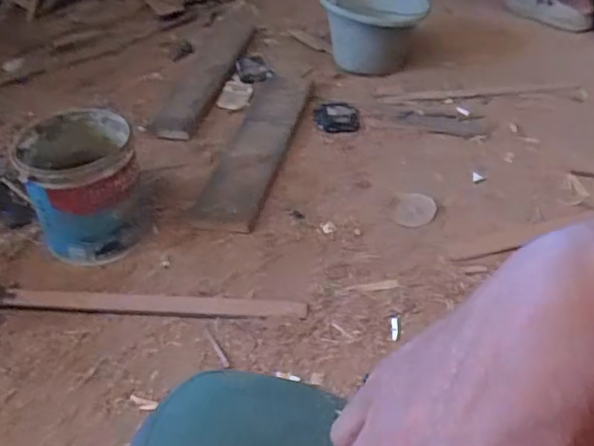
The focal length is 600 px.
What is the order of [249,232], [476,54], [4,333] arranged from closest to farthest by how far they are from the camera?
[4,333], [249,232], [476,54]

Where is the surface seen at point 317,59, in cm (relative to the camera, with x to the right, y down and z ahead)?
(5.6, -44.5, 163.8)

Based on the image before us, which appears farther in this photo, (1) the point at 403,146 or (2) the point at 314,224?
(1) the point at 403,146

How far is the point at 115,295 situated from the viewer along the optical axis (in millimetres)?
949

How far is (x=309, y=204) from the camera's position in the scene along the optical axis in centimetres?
112.6

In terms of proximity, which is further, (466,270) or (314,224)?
(314,224)

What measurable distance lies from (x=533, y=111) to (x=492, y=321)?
52.49 inches

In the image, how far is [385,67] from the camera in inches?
60.95

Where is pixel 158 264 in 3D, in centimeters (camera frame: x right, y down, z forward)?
(-23.5, 7.1, 102.4)

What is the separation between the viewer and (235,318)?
2.983ft

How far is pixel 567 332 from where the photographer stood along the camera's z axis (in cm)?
18.6

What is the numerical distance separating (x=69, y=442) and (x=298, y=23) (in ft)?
4.912

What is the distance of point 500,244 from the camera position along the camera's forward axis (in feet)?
3.335

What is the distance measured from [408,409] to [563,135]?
4.150 feet

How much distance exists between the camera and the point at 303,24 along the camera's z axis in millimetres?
1887

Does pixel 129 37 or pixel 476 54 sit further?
pixel 129 37

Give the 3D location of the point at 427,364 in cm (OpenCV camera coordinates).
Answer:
(4.6, 5.0, 21.2)

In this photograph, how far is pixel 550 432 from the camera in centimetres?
17.1

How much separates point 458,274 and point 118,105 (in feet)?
3.100

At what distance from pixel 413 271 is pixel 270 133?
1.664 ft

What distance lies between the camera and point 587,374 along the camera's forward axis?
179 millimetres

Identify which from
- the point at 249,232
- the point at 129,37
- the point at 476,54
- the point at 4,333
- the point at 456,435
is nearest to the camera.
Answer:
the point at 456,435

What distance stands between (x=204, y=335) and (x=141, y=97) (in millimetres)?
835
